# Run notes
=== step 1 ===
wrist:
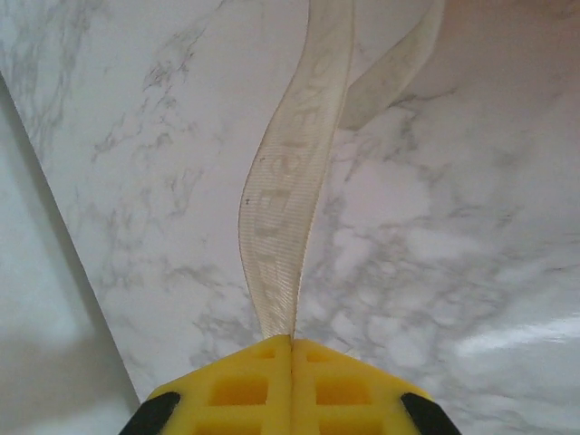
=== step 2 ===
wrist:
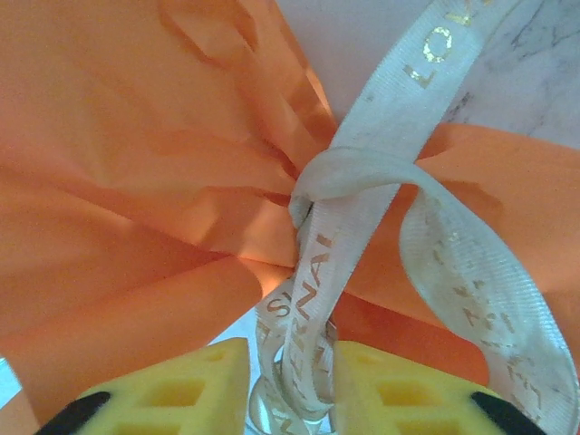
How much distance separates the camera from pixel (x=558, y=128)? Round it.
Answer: 12 cm
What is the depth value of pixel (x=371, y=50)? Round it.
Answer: 14 cm
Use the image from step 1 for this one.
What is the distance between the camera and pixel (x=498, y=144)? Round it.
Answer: 17 cm
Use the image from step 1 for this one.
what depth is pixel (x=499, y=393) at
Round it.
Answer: 20 cm
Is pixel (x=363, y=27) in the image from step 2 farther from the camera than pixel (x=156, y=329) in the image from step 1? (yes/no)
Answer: no
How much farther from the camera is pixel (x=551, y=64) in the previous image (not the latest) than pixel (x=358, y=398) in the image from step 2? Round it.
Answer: 9 cm
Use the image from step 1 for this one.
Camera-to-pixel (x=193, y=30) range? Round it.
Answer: 28 cm
